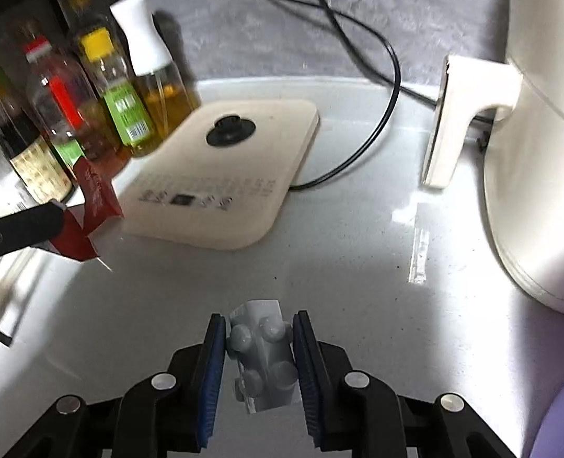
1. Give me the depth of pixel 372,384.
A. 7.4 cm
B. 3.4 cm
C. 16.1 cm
A
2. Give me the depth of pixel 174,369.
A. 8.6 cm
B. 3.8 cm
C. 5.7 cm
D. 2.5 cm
A
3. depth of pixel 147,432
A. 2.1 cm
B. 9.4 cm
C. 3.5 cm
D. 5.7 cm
D
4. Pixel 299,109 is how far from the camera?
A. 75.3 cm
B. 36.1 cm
B
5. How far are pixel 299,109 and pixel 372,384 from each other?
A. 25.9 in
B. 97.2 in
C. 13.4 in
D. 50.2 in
C
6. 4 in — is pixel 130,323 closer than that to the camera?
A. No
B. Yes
A
